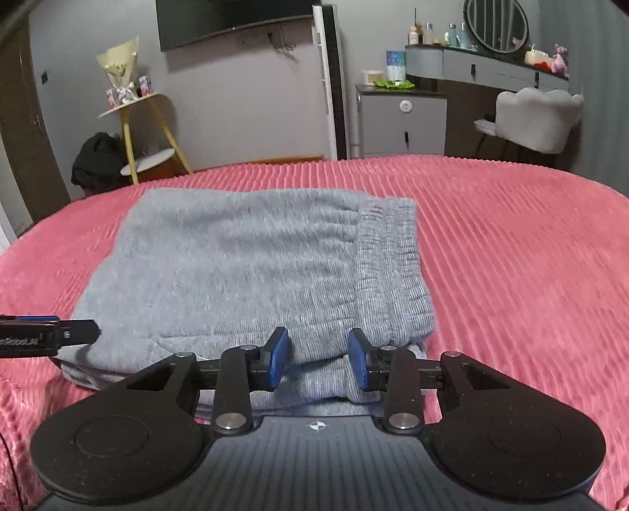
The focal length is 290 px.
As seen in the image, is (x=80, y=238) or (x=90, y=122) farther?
(x=90, y=122)

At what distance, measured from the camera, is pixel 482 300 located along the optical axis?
0.257 m

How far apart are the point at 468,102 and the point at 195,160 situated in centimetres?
169.9

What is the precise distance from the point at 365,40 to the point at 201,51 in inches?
38.16

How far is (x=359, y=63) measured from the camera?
130.0cm

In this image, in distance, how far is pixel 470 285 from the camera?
274 millimetres

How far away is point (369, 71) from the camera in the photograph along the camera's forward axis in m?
1.280

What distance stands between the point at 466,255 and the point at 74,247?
693 mm

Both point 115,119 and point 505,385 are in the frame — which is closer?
point 505,385

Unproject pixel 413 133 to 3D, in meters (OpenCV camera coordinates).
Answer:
(0.449, -0.641, 1.218)

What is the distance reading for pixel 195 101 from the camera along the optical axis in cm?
153.3

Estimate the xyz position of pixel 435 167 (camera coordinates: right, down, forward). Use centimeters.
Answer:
(22.9, -20.0, 51.4)

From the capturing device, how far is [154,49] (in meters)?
1.271

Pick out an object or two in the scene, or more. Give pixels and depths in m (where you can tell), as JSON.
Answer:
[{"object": "pale chair", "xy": [534, 117], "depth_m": 0.882}, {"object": "yellow-legged side table", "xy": [128, 145], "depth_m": 1.292}, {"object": "pants", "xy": [251, 267]}, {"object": "ribbed waistband", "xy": [388, 251]}, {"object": "grey cabinet", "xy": [400, 122], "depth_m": 1.188}]

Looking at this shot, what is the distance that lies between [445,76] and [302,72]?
82.1 centimetres

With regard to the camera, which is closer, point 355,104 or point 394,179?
point 394,179

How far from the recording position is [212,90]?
1498 millimetres

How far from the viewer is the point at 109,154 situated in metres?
1.451
